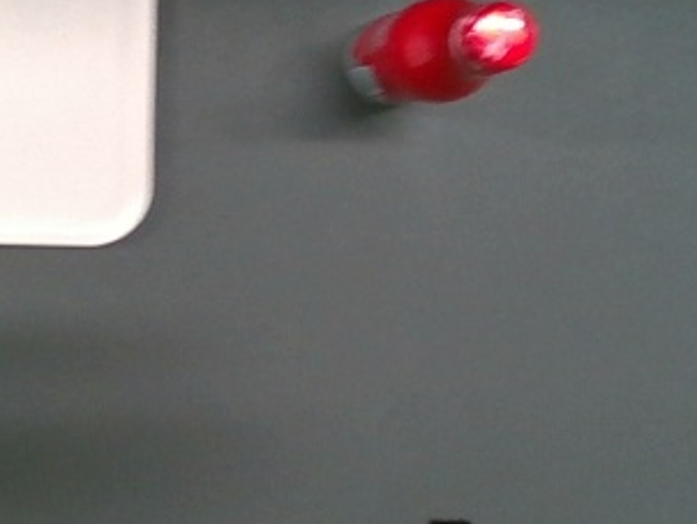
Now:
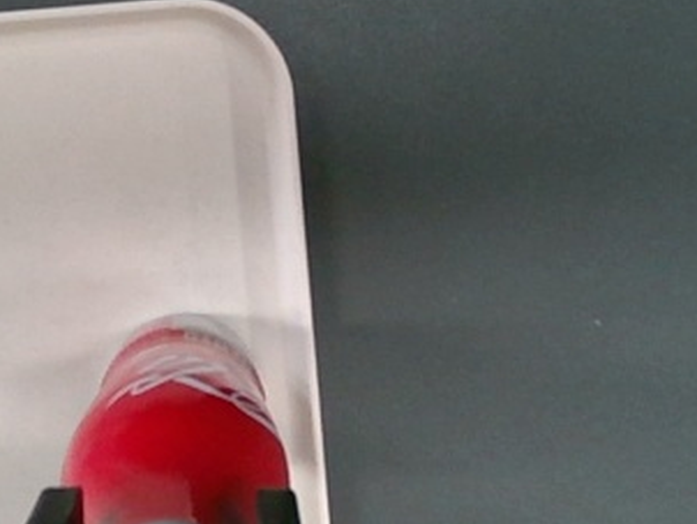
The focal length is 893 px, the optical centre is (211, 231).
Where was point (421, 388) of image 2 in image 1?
[218, 34]
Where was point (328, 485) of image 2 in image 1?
[156, 85]
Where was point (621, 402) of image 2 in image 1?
[339, 61]
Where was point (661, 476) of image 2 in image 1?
[358, 110]
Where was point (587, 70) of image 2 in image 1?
out of view
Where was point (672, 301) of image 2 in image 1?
[377, 3]
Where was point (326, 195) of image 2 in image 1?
out of view
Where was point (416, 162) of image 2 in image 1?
out of view
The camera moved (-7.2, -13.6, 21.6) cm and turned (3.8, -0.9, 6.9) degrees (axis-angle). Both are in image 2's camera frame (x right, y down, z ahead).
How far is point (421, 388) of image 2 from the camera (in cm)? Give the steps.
Same point in image 1: (218, 34)
Lens distortion: small
Without the rotation = (218, 34) rotated by (-3.8, 0.9, -6.9) degrees = (212, 95)
Parallax in y = 95 − 388 = -293 px
Pixels from centre = 95 − 231 = -136 px
Depth = (focal length × move down − pixels from centre × move ahead) / parallax = (893 × (-13.6) − (-136) × 21.6) / (-293) = (-12144.8 − (-2937.6)) / (-293) = -9207.2 / (-293) = 31.4 cm
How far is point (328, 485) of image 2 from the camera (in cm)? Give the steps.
Same point in image 1: (156, 85)
Lens distortion: small
Without the rotation = (156, 85) rotated by (-3.8, 0.9, -6.9) degrees = (157, 152)
Parallax in y = 152 − 485 = -333 px
Pixels from centre = 152 − 231 = -79 px
Depth = (focal length × move down − pixels from centre × move ahead) / parallax = (893 × (-13.6) − (-79) × 21.6) / (-333) = (-12144.8 − (-1706.4)) / (-333) = -10438.4 / (-333) = 31.3 cm
